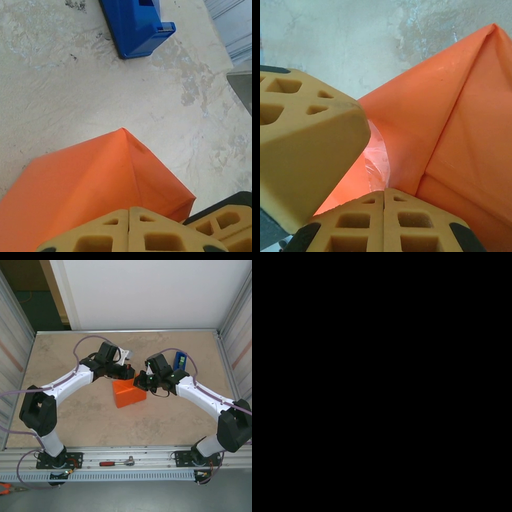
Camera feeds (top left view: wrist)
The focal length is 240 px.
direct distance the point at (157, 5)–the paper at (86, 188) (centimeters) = 28.3
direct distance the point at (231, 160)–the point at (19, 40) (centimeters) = 40.6
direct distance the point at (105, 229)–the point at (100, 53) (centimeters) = 27.3
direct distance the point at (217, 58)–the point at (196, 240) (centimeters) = 49.0
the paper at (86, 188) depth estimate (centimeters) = 10.9
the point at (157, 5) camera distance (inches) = 12.3
